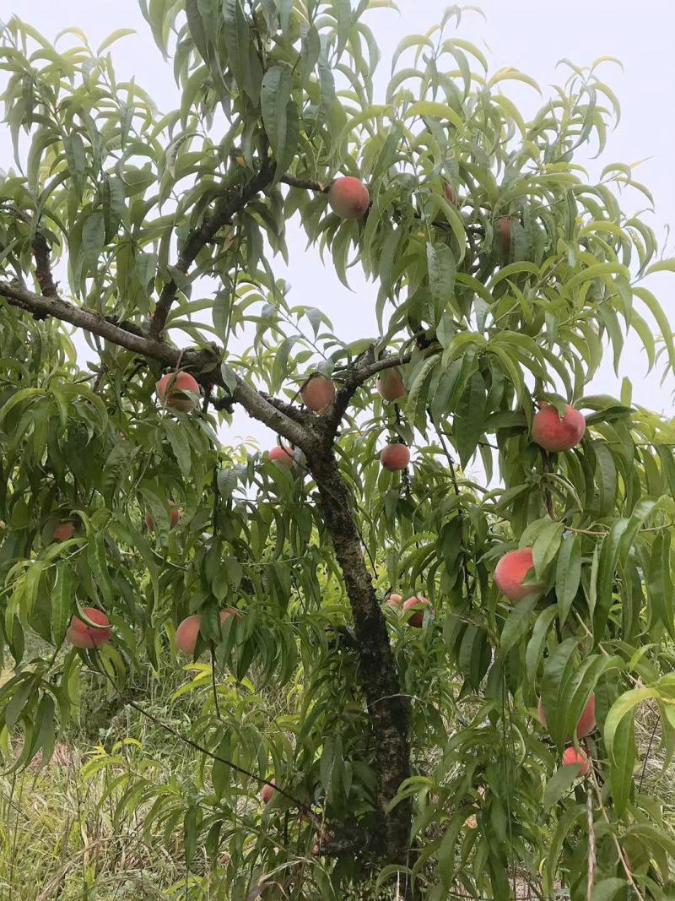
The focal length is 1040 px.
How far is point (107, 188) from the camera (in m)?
1.454
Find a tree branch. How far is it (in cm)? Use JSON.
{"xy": [206, 237], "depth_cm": 155.5}
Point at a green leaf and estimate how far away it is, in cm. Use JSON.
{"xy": [607, 576], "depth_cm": 118.9}
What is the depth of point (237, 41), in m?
1.274
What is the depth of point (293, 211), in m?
1.611
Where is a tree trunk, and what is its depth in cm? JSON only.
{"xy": [369, 658], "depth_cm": 184.4}
